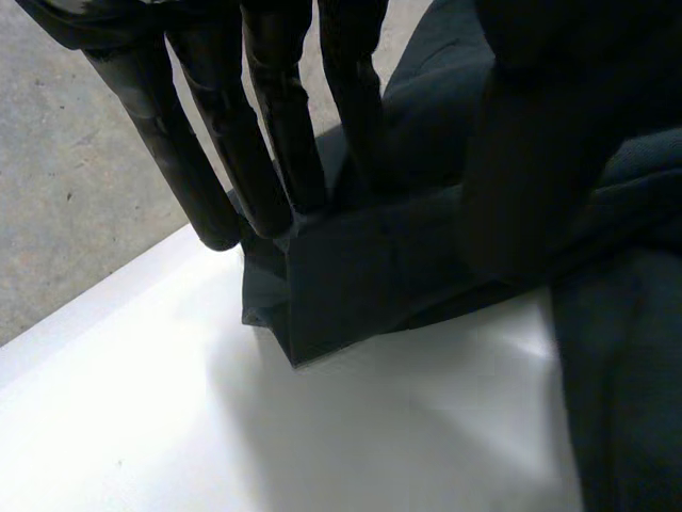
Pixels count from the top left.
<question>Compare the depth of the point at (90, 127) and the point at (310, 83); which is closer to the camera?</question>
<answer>point at (90, 127)</answer>
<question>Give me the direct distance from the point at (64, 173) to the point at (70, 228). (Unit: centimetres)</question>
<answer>6.4</answer>
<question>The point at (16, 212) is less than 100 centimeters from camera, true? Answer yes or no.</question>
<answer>Yes.</answer>
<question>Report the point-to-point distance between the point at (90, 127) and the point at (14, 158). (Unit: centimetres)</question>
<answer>8.2</answer>
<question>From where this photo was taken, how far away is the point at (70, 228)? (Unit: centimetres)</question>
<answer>48.5</answer>
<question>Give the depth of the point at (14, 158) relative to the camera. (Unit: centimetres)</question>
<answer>44.8</answer>
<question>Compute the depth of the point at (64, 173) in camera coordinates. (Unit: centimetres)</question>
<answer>47.3</answer>
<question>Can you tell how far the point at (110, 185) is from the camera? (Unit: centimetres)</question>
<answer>49.8</answer>
